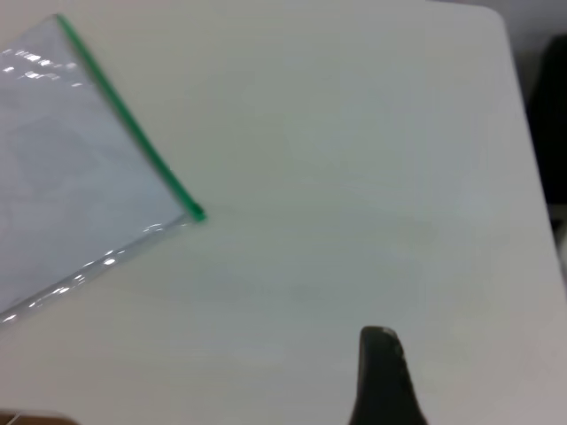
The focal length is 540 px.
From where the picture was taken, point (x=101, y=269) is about 50.1 centimeters away.
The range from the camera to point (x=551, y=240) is 54.8 centimeters.
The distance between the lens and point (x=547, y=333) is 49.4 centimeters.
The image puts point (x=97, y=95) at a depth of 61.3 centimeters.
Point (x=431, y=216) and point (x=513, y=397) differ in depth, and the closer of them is point (x=513, y=397).
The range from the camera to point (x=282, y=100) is 62.7 centimeters.
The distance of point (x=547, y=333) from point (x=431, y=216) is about 15.0 centimeters.
